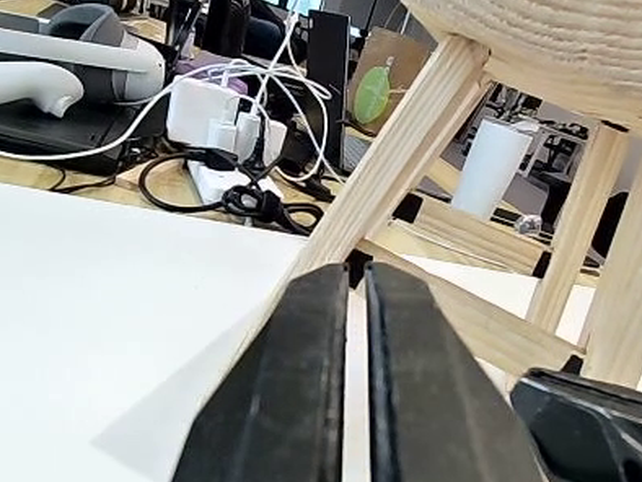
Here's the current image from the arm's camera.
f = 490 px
Q1. I'm wondering how far the surface at x=52, y=38 is from the surface at x=569, y=430. In centimetres, please.
A1. 66.4 centimetres

Q2. Looking at this photo, is the surface at x=25, y=298 or the surface at x=569, y=430 farther from where the picture was taken?
A2. The surface at x=25, y=298

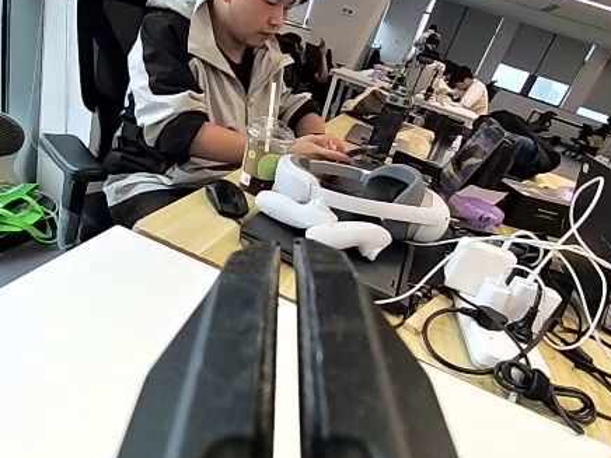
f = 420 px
Q3. I'm wondering how far the surface at x=222, y=24 is from the surface at x=562, y=387. In centimetres, please.
A3. 98.0 centimetres

Q4. Looking at this photo, is the surface at x=199, y=119 or the surface at x=599, y=416 farther from where the picture was taken?
A4. The surface at x=199, y=119

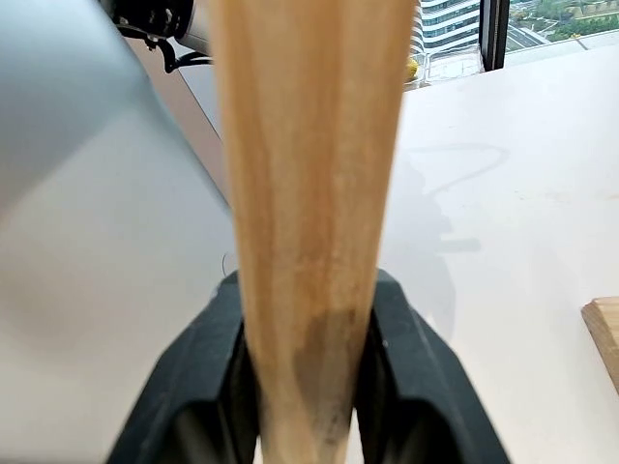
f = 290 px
Q5. I'm wondering how far the surface at x=603, y=227 is from the surface at x=614, y=375. In centimetres, please.
A5. 13.2 centimetres

Q6. Looking at this photo, is the surface at x=603, y=227 or the surface at x=498, y=115 farther from where the picture was taken?
A6. The surface at x=498, y=115

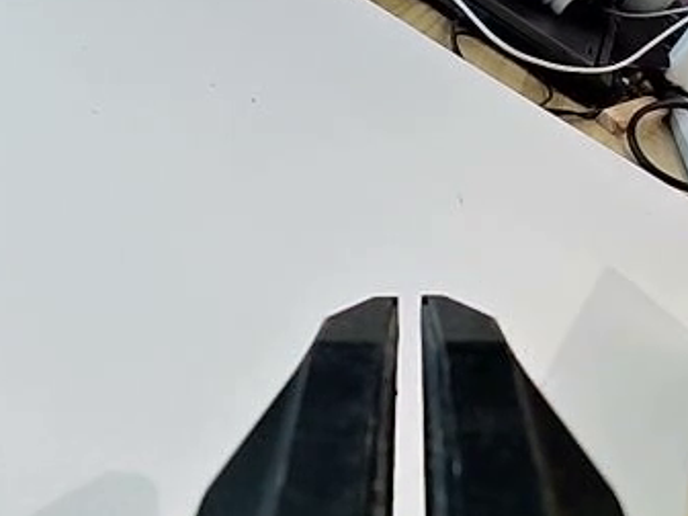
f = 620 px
Q7. I'm wondering how far the surface at x=586, y=310 is from the surface at x=130, y=13. In centimetres, please.
A7. 24.1 centimetres

Q8. Looking at this photo, is the surface at x=320, y=361 or the surface at x=553, y=299 farther from where the picture was taken?
A8. The surface at x=553, y=299

